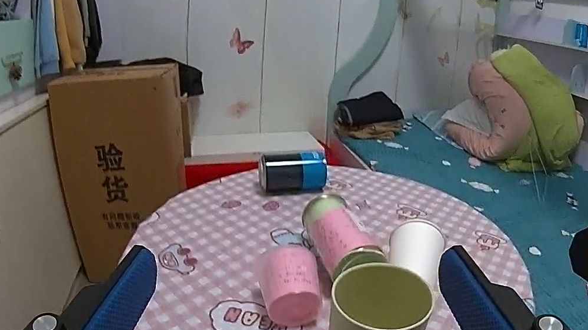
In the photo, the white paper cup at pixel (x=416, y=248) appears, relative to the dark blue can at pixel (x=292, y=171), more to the right.
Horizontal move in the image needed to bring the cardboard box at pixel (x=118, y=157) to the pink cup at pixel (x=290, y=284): right.
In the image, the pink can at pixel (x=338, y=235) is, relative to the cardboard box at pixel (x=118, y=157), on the right.
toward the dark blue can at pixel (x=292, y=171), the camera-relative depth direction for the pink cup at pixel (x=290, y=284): farther
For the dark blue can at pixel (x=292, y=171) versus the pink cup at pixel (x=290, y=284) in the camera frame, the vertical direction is up.
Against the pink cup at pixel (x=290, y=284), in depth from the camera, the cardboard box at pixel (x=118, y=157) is farther.
